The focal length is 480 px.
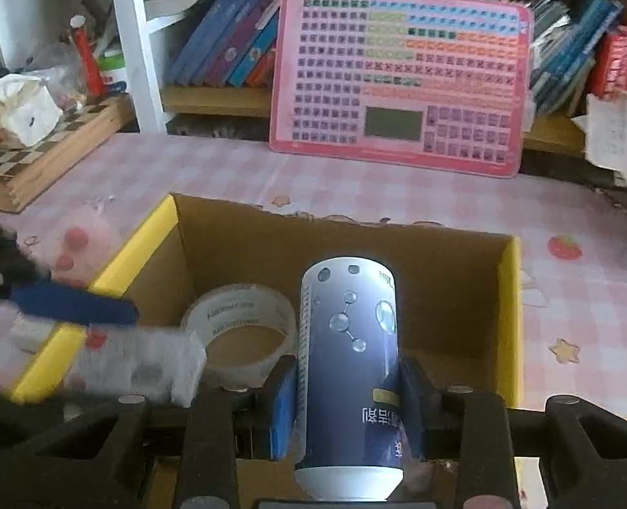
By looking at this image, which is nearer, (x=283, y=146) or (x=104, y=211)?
(x=104, y=211)

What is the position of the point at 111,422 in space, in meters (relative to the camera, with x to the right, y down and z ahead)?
(-0.039, 0.032, 0.083)

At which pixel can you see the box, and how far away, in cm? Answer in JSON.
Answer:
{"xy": [510, 315], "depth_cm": 23.2}

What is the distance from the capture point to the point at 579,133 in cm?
54.6

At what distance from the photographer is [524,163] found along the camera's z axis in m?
0.572

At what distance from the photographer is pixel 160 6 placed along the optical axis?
1.973ft

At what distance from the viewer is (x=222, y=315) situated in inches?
14.55

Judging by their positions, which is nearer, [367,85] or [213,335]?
[213,335]

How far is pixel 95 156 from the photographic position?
65.9 cm

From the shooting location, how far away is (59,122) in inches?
25.78

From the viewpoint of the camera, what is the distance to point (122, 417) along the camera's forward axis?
0.274 feet

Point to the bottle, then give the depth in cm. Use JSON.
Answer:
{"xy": [349, 353], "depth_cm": 13.1}

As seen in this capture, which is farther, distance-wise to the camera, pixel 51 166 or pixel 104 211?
pixel 51 166

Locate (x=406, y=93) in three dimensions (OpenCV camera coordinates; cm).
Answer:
(11.0, -19.5, 55.2)

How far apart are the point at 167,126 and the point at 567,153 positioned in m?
0.590

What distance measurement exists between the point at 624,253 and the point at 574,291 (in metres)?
0.099

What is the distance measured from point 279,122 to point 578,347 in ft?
1.449

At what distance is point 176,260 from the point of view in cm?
34.9
